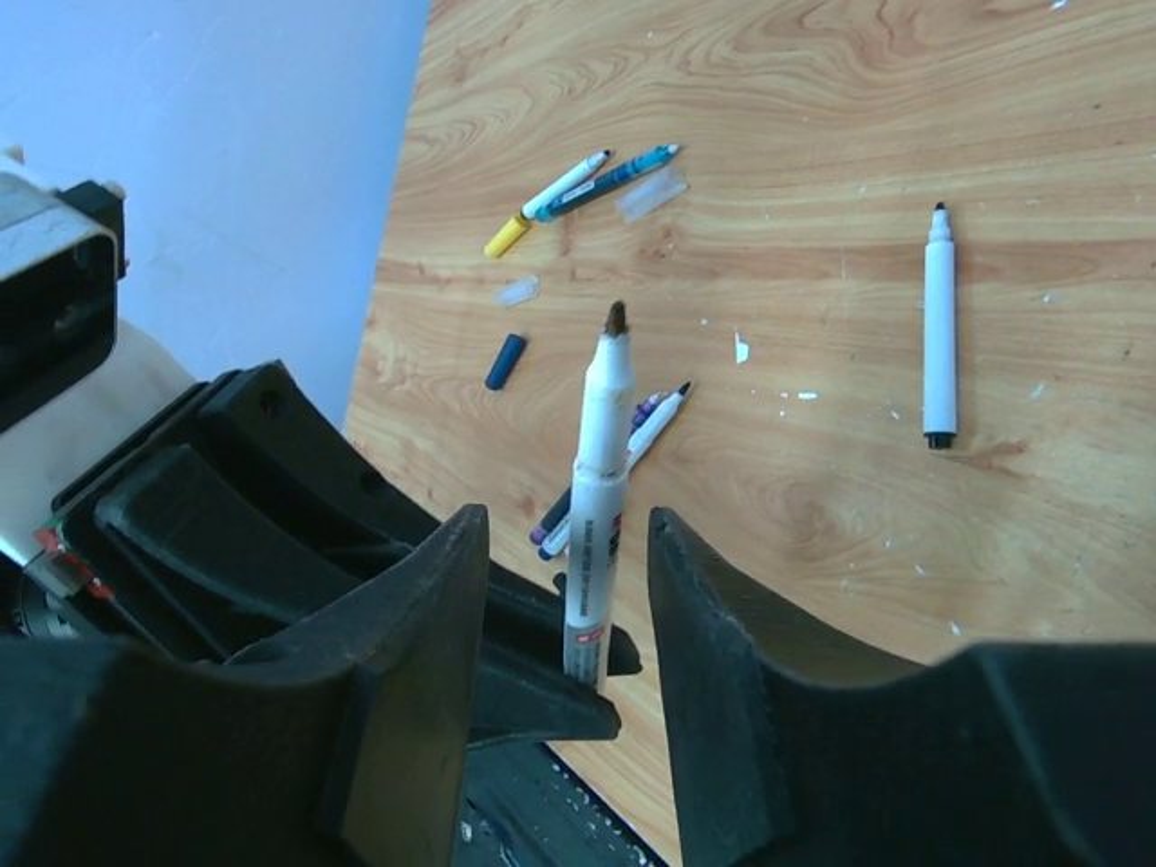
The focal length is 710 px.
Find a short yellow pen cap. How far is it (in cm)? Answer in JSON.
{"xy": [515, 226], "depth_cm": 46.6}
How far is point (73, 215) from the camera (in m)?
0.139
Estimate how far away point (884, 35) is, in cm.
27.5
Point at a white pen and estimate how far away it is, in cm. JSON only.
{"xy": [607, 398], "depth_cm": 11.3}
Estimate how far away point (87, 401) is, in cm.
16.4
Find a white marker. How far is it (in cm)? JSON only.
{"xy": [941, 428], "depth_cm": 22.8}
